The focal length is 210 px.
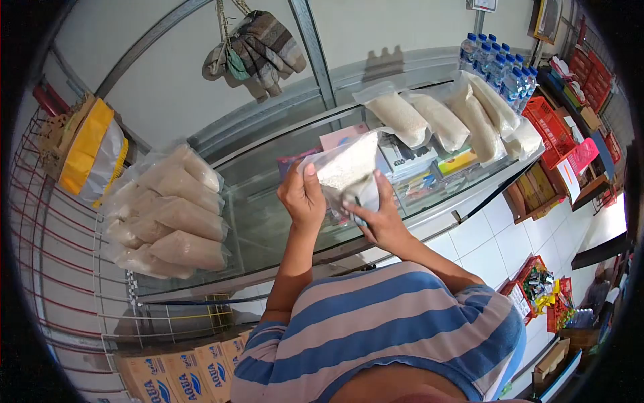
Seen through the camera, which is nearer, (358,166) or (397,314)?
(397,314)

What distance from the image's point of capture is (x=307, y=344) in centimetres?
21.7

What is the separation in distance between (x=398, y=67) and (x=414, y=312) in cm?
130.9

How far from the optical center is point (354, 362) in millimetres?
173

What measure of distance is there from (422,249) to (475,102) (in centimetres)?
39.8

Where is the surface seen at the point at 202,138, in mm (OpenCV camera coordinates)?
(-773, -342, 1115)

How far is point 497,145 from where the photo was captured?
1.219 feet

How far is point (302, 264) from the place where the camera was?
1.215ft

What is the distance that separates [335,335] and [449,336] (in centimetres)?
14.1

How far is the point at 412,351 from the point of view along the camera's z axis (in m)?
0.17

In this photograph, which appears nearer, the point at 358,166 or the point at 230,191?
the point at 358,166

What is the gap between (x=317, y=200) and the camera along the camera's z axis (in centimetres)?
30.8

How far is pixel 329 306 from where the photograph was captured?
27.4 cm

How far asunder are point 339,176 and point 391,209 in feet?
0.42

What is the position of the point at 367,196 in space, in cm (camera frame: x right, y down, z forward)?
(7.2, 0.6, 34.2)

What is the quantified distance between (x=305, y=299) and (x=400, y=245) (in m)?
0.21

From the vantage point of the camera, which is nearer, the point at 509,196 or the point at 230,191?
the point at 230,191

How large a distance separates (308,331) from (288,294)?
0.14m

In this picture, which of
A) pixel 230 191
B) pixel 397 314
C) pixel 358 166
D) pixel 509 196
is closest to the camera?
pixel 397 314

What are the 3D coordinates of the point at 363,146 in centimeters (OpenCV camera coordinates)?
(6.2, -7.4, 31.9)

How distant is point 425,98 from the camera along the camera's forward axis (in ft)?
1.70

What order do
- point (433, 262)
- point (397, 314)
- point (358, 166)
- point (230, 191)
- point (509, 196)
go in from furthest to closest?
point (509, 196) → point (230, 191) → point (433, 262) → point (358, 166) → point (397, 314)

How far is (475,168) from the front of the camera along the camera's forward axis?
1.856ft
